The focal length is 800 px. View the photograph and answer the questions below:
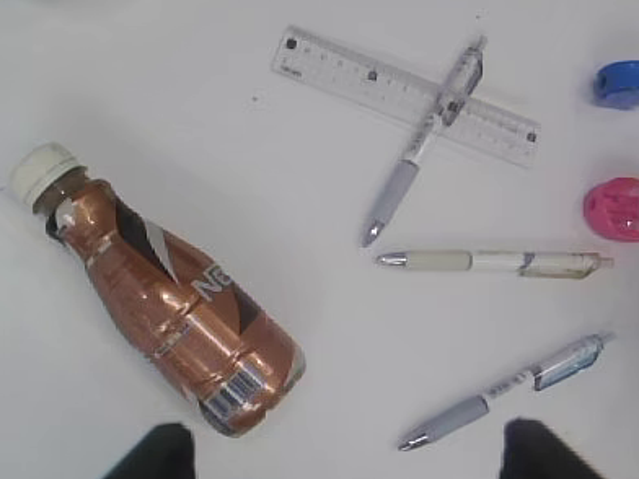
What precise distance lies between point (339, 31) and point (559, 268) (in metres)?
0.188

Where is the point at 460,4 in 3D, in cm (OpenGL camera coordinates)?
(8.5, 14.2, -48.9)

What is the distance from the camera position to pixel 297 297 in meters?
0.439

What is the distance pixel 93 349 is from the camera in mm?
411

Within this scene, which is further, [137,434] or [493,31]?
[493,31]

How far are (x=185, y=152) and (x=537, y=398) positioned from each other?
0.802 feet

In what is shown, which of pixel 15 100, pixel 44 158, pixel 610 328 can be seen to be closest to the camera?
pixel 44 158

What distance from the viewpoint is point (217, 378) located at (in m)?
0.370

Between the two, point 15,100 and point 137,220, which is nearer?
point 137,220

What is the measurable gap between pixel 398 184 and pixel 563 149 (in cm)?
11.3

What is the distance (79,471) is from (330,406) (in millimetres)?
132

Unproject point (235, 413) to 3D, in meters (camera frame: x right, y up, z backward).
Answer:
(-0.039, -0.081, -0.371)

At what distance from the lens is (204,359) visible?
1.212ft

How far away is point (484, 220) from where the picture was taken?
47.1 centimetres

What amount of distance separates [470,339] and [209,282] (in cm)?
16.4

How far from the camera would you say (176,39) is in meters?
0.446

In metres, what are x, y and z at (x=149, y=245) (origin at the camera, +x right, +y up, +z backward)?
(-0.080, -0.003, -0.377)

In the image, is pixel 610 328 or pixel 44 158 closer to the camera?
pixel 44 158

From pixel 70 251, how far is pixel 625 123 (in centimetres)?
34.0

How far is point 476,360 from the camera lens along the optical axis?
456 mm

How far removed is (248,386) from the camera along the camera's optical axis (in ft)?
1.213

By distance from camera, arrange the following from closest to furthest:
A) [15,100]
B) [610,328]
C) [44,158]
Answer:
[44,158] < [15,100] < [610,328]

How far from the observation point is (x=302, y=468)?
1.395 feet
